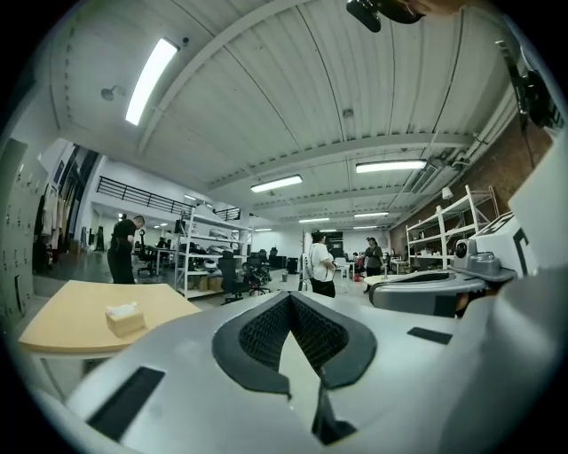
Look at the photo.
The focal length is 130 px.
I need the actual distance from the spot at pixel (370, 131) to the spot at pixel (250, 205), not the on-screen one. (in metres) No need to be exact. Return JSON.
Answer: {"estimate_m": 4.0}
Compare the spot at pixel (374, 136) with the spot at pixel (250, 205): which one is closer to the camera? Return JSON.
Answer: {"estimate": "spot at pixel (374, 136)"}
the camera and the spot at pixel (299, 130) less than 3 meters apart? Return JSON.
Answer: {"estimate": true}
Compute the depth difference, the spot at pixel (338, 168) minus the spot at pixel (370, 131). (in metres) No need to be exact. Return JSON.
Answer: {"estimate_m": 1.0}
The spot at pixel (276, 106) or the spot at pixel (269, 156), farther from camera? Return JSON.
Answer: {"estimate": "spot at pixel (269, 156)"}
